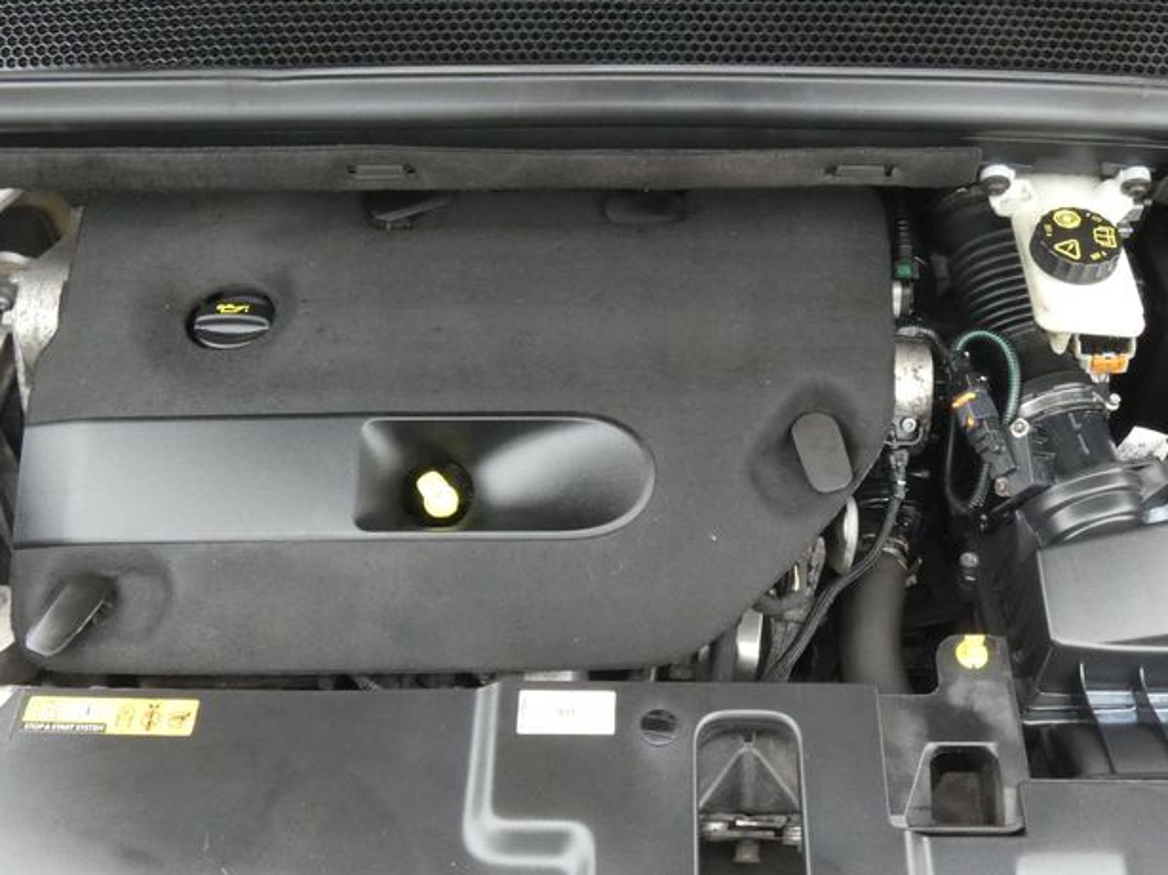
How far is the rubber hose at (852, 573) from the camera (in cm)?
91.5
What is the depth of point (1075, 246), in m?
0.948
